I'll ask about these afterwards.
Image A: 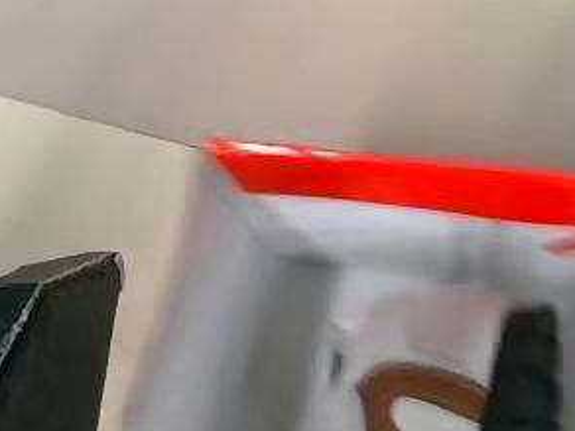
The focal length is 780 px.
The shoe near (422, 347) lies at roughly 209 mm from the camera.
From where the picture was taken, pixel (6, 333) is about 69 mm away.
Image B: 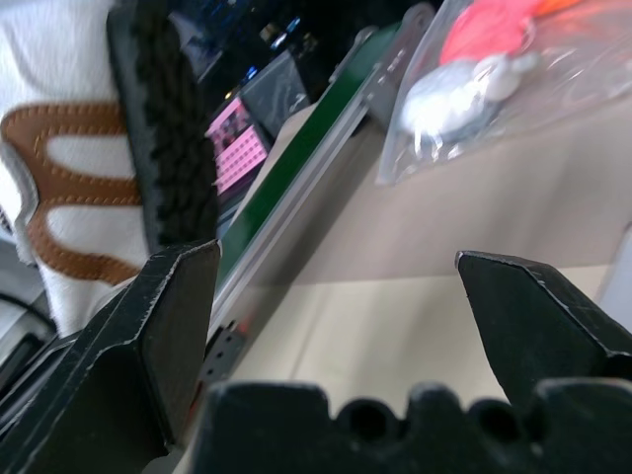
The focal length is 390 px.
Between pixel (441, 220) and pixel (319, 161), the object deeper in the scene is pixel (319, 161).
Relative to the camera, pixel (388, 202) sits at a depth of 393 mm.
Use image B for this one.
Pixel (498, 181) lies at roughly 302 mm from the camera.
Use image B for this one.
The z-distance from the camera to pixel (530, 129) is 303 mm.
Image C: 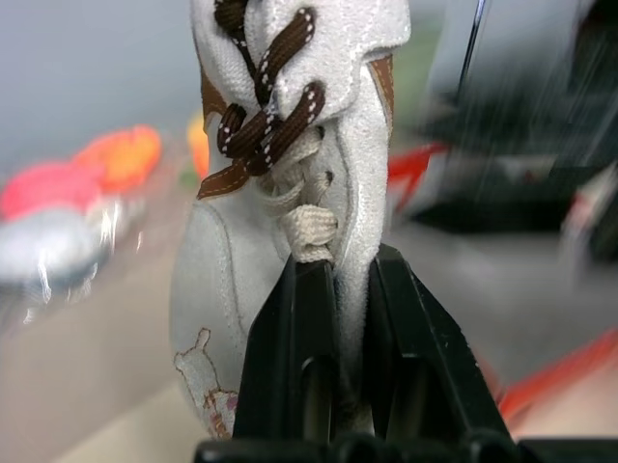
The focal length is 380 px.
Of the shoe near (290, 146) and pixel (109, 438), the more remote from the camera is pixel (109, 438).
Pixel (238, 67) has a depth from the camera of 76 mm.
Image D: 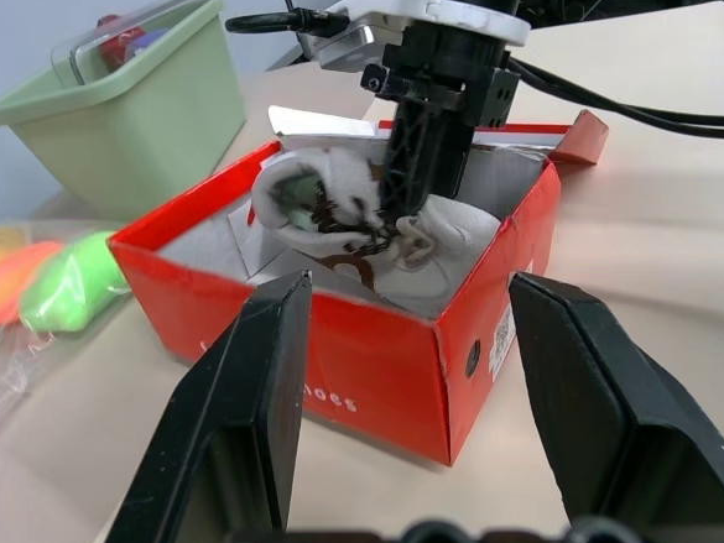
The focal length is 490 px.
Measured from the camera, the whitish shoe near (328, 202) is 272 mm away.
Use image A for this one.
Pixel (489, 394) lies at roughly 190 mm from the camera.
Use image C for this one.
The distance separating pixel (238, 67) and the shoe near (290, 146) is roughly 19 mm.
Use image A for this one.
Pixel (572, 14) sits 291 mm from the camera.
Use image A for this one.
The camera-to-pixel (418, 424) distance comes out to 196 mm.
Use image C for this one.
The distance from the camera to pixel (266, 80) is 72 mm.
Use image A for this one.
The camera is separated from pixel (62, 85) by 328 mm.
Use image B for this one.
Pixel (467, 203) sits 313 mm from the camera.
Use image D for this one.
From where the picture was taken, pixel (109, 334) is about 367 mm away.
